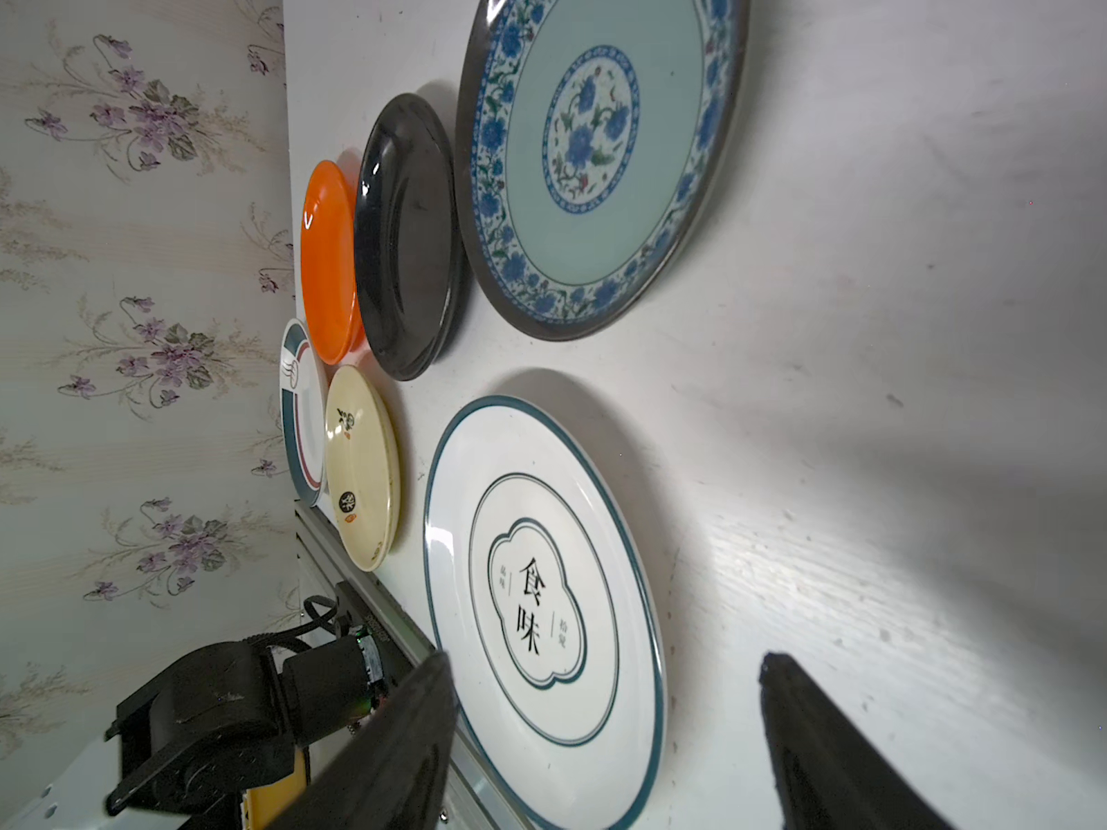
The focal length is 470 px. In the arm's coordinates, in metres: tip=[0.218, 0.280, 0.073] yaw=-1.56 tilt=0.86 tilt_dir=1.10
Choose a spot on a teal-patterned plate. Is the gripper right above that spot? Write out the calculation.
Teal-patterned plate: at (596, 84)
Where the gripper would land: (763, 572)
Error right in the picture ≈ -0.071 m
Error up in the picture ≈ 0.156 m
Picture right, in the arm's axes = (cos(yaw), sin(yaw)) = (cos(-1.56), sin(-1.56)) = (0.011, -1.000)
Picture up, in the arm's axes = (-sin(yaw), cos(yaw)) = (1.000, 0.011)
Move = error right × picture right + error up × picture up = -0.071 × (0.011, -1.000) + 0.156 × (1.000, 0.011) = (0.155, 0.073) m
New position = tip + move = (0.218, 0.280) + (0.155, 0.073) = (0.373, 0.353) m
Length of the move = √(0.155² + 0.073²) = 0.171 m
Lined up (within 0.02 m)? 0.171 ≥ 0.02, so no
